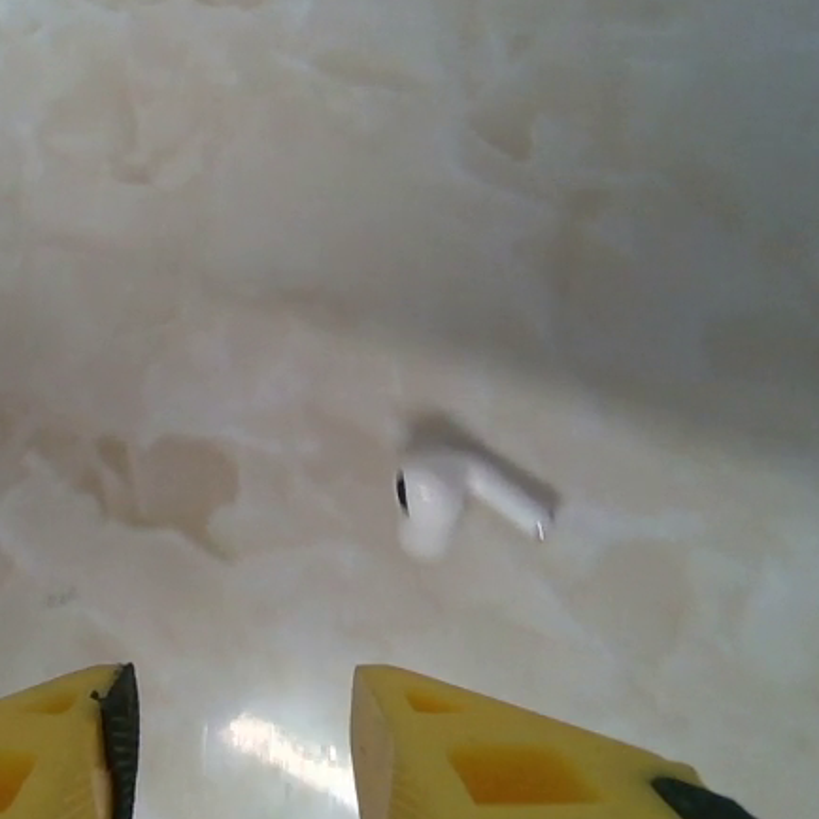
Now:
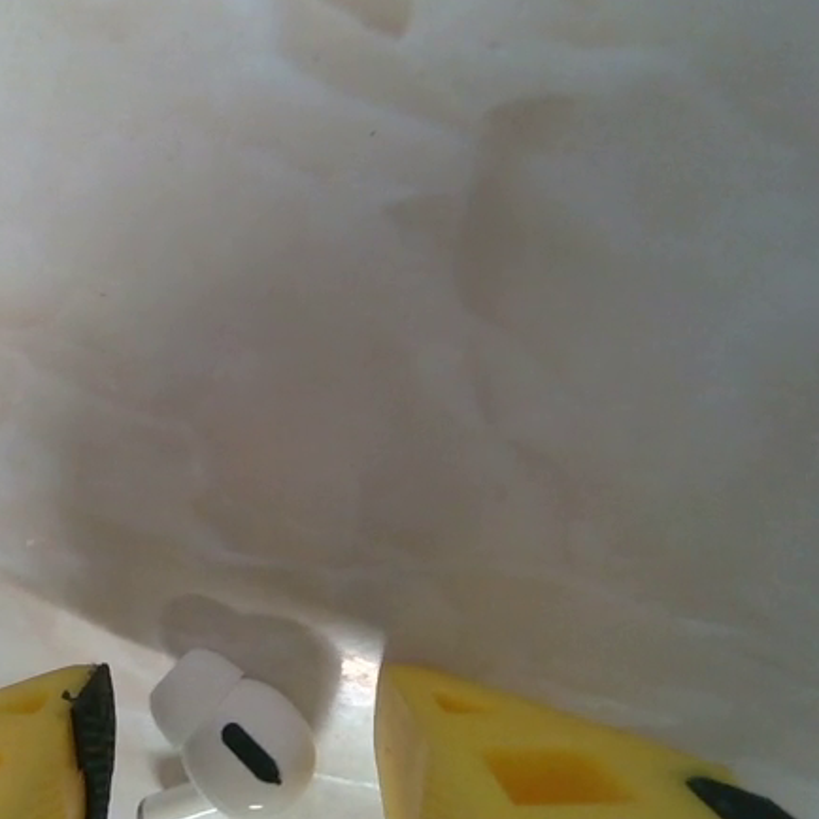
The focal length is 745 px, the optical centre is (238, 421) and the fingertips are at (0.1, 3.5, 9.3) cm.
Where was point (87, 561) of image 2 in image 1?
[321, 443]
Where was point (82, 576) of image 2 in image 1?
[316, 454]
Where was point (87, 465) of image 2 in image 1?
[328, 383]
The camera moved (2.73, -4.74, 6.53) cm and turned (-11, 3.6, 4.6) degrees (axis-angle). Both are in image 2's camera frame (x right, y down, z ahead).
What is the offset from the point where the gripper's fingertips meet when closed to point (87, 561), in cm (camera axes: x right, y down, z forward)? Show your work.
Same point in image 1: (321, 443)
Lens distortion: small
Without the rotation = (321, 443) rotated by (11, -3.6, -4.6) degrees = (270, 294)
Shift in y = 294 − 561 = -267 px
Pixels from centre = 294 − 421 = -127 px
Depth = (focal length × move down − pixels from centre × move ahead) / shift = (745 × (-4.74) − (-127) × 6.53) / (-267) = (-3531.3 − (-829.31)) / (-267) = -2701.99 / (-267) = 10.1 cm
Right of the camera = (x − centre x) × depth / focal length = (87 − 238) × 10.1 / 745 = -2.0 cm
Down from the camera = (y − centre y) × depth / focal length = (561 − 421) × 10.1 / 745 = 1.9 cm
From the fingertips = (right, down, depth) − fingertips = (-2.0, 1.9, 10.1) − (0.1, 3.5, 9.3) = (-2.1, -1.6, 0.8) cm
If I closed now, would that point be between the fingertips? maybe
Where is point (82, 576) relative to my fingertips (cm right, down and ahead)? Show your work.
Same point in image 1: (316, 454)
Lens distortion: small
Without the rotation = (316, 454) rotated by (11, -3.6, -4.6) degrees = (266, 306)
Shift in y = 306 − 576 = -270 px
Pixels from centre = 306 − 421 = -115 px
Depth = (focal length × move down − pixels from centre × move ahead) / shift = (745 × (-4.74) − (-115) × 6.53) / (-270) = (-3531.3 − (-750.95)) / (-270) = -2780.35 / (-270) = 10.3 cm
Right of the camera = (x − centre x) × depth / focal length = (82 − 238) × 10.3 / 745 = -2.2 cm
Down from the camera = (y − centre y) × depth / focal length = (576 − 421) × 10.3 / 745 = 2.1 cm
From the fingertips = (right, down, depth) − fingertips = (-2.2, 2.1, 10.3) − (0.1, 3.5, 9.3) = (-2.3, -1.4, 1.0) cm
If I closed now, would that point be between the fingertips? maybe
